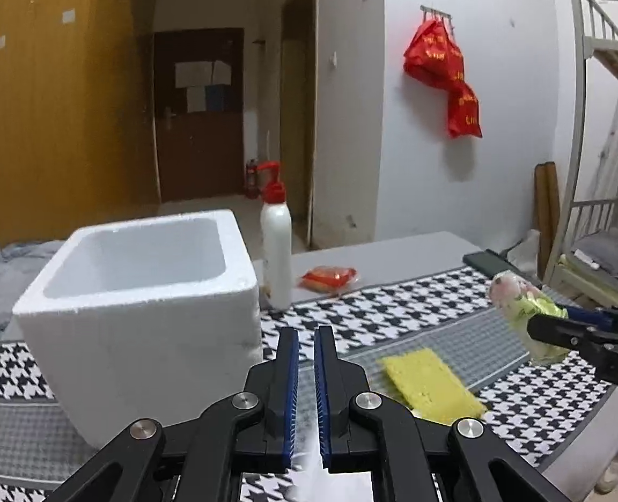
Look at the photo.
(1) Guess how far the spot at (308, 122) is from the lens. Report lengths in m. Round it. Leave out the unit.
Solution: 2.39
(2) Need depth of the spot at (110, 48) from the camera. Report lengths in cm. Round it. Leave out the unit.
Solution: 129
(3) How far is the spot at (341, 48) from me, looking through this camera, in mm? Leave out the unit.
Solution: 1601
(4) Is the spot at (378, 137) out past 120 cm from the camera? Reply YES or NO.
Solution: YES.
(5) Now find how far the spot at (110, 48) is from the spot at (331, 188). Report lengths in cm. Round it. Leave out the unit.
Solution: 157
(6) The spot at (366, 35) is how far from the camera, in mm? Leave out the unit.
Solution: 1355
